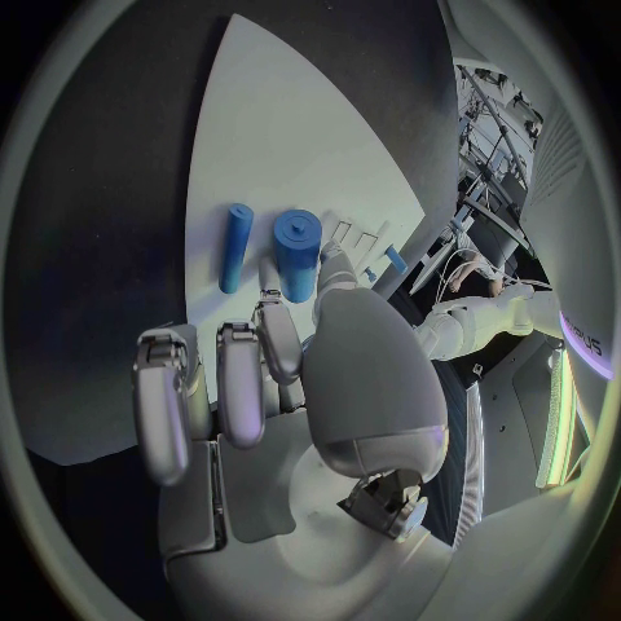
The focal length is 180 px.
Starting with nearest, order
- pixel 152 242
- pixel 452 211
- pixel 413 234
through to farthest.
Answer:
pixel 152 242 < pixel 413 234 < pixel 452 211

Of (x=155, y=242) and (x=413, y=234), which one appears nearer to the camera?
(x=155, y=242)

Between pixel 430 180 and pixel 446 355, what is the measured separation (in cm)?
30.4

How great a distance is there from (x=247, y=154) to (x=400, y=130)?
14.2 cm

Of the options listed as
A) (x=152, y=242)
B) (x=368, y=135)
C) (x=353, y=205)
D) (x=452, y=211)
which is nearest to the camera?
(x=152, y=242)

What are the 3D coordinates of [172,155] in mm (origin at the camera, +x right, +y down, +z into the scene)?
(-62, -57, 55)

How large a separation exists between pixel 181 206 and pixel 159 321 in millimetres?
78

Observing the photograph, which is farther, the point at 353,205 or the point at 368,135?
the point at 353,205

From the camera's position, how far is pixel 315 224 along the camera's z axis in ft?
0.374

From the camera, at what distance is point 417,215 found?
26.6 centimetres

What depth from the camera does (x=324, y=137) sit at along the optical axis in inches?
3.60

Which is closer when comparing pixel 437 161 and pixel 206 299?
pixel 206 299

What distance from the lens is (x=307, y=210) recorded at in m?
0.128

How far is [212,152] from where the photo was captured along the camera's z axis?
2.55 inches

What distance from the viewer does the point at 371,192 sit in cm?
15.5

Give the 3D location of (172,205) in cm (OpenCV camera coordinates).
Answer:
(-7.0, -4.4, 7.0)

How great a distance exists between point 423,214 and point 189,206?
38.2cm

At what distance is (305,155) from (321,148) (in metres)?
0.012

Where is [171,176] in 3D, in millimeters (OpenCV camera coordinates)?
(-65, -52, 61)

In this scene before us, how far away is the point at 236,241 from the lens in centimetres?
9.5

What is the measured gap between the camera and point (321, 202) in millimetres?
130

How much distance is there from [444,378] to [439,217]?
198.8 cm

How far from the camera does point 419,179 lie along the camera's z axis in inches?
7.46
